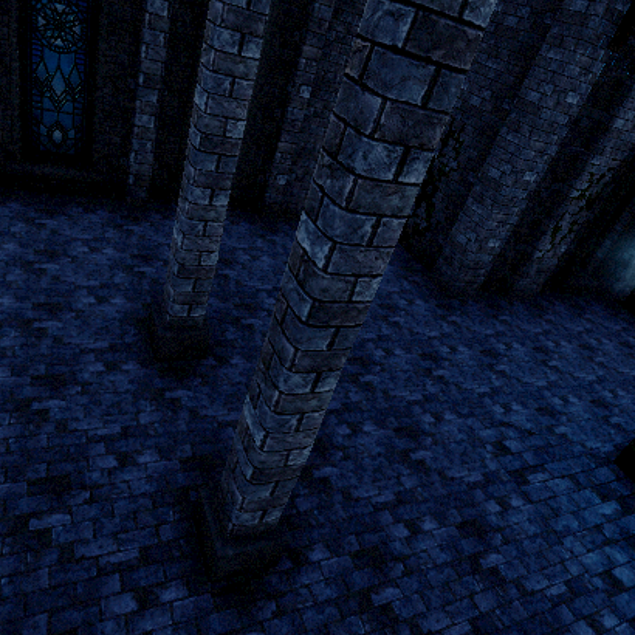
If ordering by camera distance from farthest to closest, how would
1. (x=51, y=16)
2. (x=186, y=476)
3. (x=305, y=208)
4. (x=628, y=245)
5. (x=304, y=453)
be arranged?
(x=628, y=245), (x=51, y=16), (x=186, y=476), (x=304, y=453), (x=305, y=208)

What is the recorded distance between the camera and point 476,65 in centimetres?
1064

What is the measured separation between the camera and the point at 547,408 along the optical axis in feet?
28.6

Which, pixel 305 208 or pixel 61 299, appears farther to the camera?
pixel 61 299

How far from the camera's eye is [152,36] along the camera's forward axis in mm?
8459

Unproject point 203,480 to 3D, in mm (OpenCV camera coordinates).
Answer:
(-1266, 1804, 5495)

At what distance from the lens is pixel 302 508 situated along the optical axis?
18.4 ft

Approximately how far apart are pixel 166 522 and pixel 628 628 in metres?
5.16

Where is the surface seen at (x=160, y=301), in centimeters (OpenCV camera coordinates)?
(-253, -27, 788)

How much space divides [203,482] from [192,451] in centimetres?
43

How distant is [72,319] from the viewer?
22.7ft

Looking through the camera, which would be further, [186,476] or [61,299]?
[61,299]

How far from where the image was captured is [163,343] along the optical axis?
21.5ft

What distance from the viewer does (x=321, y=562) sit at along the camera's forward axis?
16.9 feet

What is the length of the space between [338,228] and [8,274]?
6.51 meters

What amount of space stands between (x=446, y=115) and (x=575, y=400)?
8099mm

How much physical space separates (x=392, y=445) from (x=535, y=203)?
22.3ft

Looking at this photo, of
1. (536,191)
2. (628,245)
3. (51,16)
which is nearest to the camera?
(51,16)

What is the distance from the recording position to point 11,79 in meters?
8.16

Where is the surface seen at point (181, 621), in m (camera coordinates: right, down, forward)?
(-1.18, 2.63, 4.32)

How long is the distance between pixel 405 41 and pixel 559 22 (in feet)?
27.3

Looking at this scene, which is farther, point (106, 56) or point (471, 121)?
point (471, 121)

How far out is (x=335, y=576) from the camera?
16.7 ft
